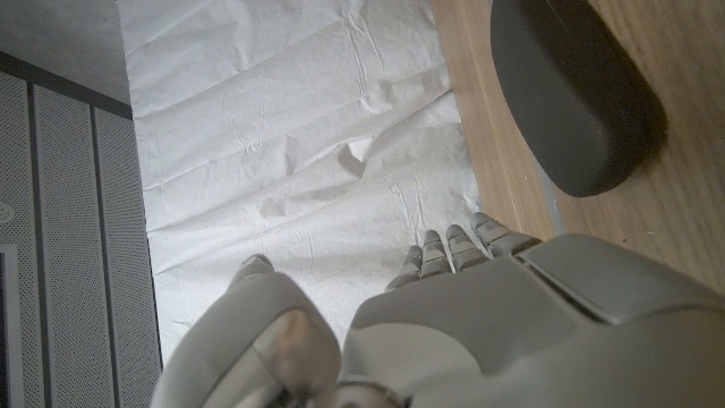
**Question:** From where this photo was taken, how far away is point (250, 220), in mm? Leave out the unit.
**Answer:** 606

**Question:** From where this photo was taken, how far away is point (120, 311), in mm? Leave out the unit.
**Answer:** 1206

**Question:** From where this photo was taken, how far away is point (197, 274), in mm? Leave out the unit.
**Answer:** 655

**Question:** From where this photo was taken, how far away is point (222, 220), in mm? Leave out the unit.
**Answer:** 630

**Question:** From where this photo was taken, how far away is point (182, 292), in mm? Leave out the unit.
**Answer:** 665

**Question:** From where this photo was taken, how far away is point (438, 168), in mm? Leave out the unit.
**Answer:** 531

